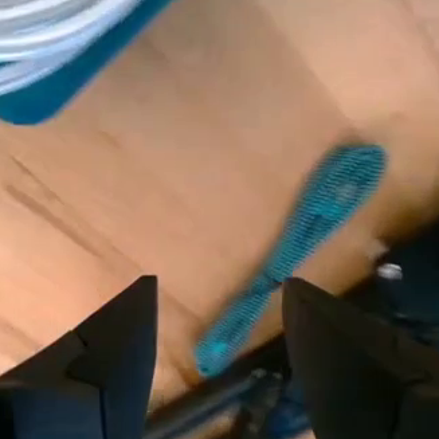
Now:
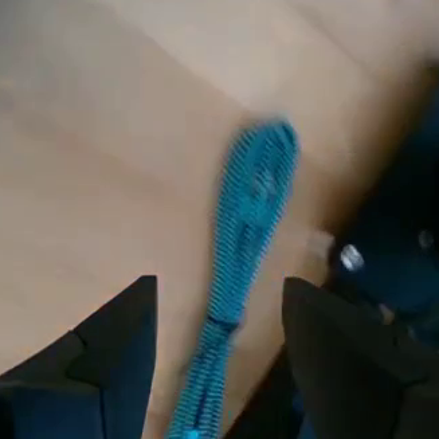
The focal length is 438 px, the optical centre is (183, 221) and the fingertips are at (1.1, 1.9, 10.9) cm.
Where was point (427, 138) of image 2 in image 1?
out of view
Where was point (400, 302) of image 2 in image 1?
[417, 313]
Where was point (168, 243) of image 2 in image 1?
[252, 209]
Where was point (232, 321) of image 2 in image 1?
[280, 280]
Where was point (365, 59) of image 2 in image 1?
out of view
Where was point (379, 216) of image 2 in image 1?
[429, 250]
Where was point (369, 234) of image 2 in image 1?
[414, 258]
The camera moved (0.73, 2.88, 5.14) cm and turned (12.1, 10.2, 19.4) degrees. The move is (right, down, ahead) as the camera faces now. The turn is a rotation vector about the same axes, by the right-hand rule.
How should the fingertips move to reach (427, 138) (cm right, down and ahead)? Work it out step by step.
In image 1: out of view, so can't triangulate
Estimated depth ~ 19.1 cm
Right of the camera ~ 10.8 cm
Down from the camera ~ -3.6 cm
From the fingertips = (right, down, depth) - fingertips = (10.8, -3.6, 19.1) - (1.1, 1.9, 10.9) = (9.7, -5.5, 8.2) cm
Between the fingers? no
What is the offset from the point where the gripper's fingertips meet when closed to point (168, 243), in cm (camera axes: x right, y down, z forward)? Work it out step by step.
In image 1: (252, 209)
Lens distortion: small
Without the rotation = (252, 209) rotated by (-12.1, -10.2, -19.4) degrees = (183, 291)
Shift in y = 291 - 243 = 48 px
Pixels from centre = 291 - 221 = 70 px
Depth = (focal length * move down - pixels from centre * move ahead) / shift = (438 * 2.88 - 70 * 5.14) / 48 = (1261.44 - 359.8) / 48 = 901.64 / 48 = 18.8 cm
Right of the camera = (x - centre x) * depth / focal length = (168 - 183) * 18.8 / 438 = -0.6 cm
Down from the camera = (y - centre y) * depth / focal length = (243 - 221) * 18.8 / 438 = 0.9 cm
From the fingertips = (right, down, depth) - fingertips = (-0.6, 0.9, 18.8) - (1.1, 1.9, 10.9) = (-1.7, -1.0, 7.9) cm
Between the fingers? no
